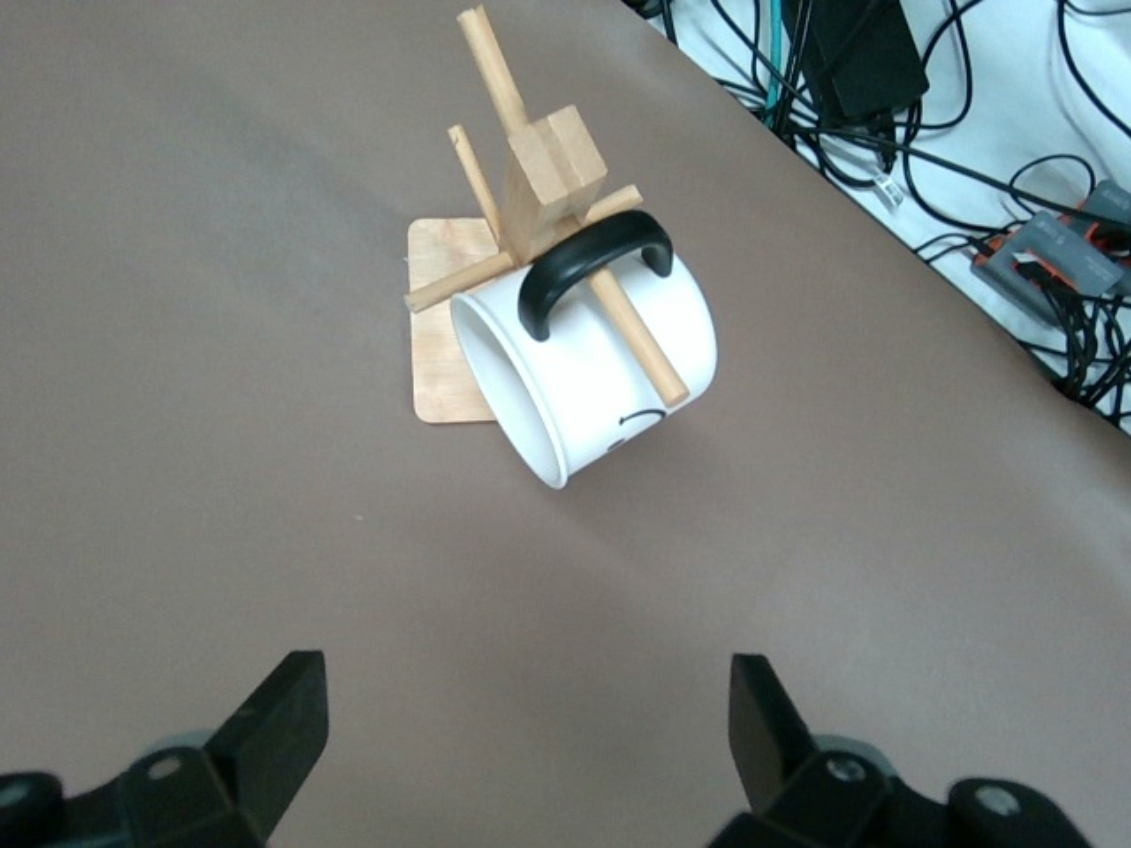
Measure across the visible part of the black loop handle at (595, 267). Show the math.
Real size ≈ 6.0 cm
Edge pixels: (518, 308), (665, 231)
Size in pixels = √((665 - 518)² + (308 - 231)²) = 166 px
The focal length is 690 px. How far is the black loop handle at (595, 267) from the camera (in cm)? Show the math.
Distance from the camera = focal length · real size / size in pixels = 690 · 6.0 / 166 = 24.9 cm
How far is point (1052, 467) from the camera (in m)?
0.611
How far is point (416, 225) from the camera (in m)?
0.536
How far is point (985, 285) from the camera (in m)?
0.612
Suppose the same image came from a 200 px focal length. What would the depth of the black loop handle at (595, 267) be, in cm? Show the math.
Distance from the camera = focal length · real size / size in pixels = 200 · 6.0 / 166 = 7.2 cm
